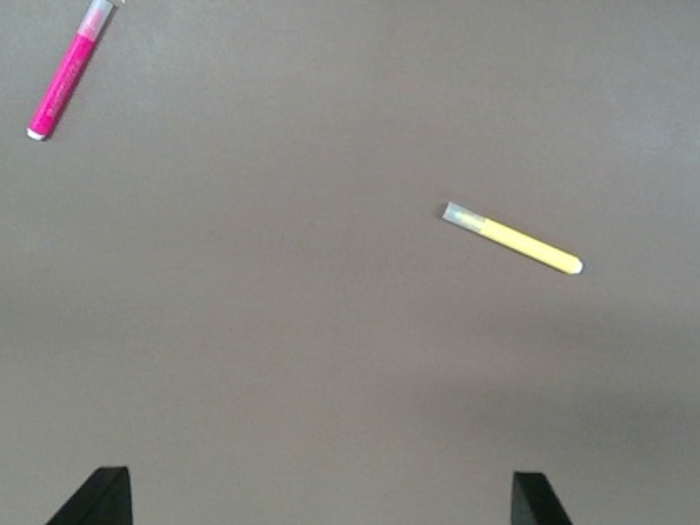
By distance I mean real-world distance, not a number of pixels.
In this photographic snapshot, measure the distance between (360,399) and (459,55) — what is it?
323mm

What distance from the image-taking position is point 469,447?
0.62 metres

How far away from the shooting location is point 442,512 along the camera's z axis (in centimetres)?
63.0

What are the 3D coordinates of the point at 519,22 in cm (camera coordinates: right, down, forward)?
(14.5, -20.5, 54.2)

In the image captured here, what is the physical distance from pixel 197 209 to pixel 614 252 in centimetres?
37.8

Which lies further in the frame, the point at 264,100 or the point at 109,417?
the point at 109,417

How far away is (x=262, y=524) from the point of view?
0.64 meters

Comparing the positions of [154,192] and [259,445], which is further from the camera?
[259,445]

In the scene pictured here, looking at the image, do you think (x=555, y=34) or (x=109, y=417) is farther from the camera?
(x=109, y=417)

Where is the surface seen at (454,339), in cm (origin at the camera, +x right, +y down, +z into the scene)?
(9.7, 7.1, 59.7)

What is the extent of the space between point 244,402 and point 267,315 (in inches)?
3.46

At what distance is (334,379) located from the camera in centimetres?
60.7

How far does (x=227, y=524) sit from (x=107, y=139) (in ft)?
1.25

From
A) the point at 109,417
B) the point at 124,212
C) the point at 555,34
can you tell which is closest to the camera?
the point at 555,34

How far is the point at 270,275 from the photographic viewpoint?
589mm

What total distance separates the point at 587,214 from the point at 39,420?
1.791ft

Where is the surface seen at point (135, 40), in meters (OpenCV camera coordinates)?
(-0.183, -0.190, 0.552)

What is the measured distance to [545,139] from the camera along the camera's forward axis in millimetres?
560

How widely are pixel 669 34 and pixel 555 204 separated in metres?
0.17

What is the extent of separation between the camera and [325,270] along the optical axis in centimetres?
58.7

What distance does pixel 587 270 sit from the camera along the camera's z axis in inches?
22.91

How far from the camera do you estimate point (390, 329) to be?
0.60 meters

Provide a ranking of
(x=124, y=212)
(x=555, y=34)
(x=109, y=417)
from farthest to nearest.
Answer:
(x=109, y=417), (x=124, y=212), (x=555, y=34)
